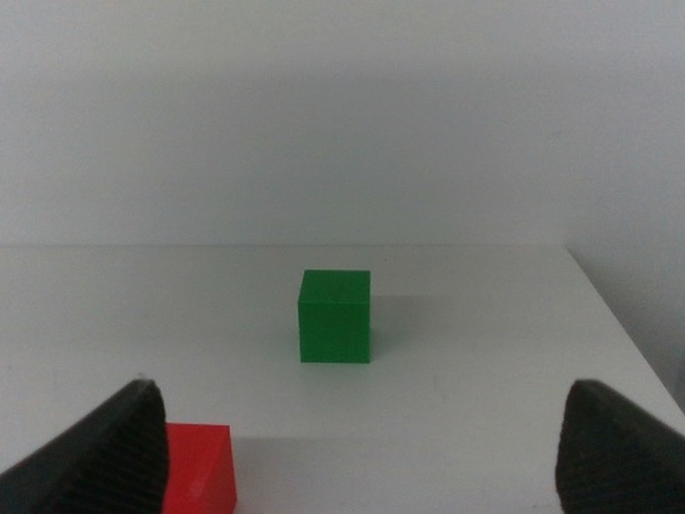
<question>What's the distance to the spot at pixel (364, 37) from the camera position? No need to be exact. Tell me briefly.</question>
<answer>58 cm from the camera.</answer>
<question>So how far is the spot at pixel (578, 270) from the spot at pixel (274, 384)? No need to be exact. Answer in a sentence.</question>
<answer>I'd say 33 cm.</answer>
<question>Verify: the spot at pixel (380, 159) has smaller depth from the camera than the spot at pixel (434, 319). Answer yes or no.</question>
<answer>No</answer>
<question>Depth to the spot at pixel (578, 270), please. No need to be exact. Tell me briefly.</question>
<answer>61 cm from the camera.</answer>
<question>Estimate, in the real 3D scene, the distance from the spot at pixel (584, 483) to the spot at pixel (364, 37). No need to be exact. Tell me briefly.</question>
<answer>Around 53 cm.</answer>
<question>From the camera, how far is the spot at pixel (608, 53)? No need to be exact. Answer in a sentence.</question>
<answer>It's roughly 59 cm from the lens.</answer>
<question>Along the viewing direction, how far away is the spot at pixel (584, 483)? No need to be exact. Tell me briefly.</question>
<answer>Estimated at 11 cm.</answer>
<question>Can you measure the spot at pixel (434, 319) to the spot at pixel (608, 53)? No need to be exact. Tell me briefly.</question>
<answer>Approximately 29 cm.</answer>
